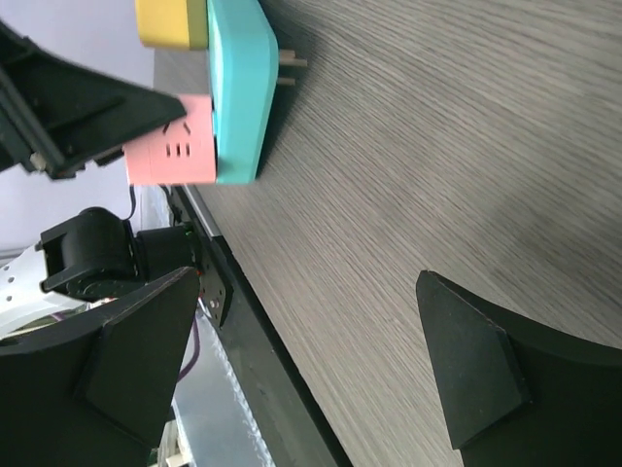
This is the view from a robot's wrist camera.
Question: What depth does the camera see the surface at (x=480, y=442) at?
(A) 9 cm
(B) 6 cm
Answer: A

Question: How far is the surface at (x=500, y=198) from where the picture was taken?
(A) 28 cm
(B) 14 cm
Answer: B

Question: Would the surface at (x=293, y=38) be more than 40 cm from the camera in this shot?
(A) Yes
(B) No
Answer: B

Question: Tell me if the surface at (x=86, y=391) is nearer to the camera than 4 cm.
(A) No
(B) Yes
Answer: A

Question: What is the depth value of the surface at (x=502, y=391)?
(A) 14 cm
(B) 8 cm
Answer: B

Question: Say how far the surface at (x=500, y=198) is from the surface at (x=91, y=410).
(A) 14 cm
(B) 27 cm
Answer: A

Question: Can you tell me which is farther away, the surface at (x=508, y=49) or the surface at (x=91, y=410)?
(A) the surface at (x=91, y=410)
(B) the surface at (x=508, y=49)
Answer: B

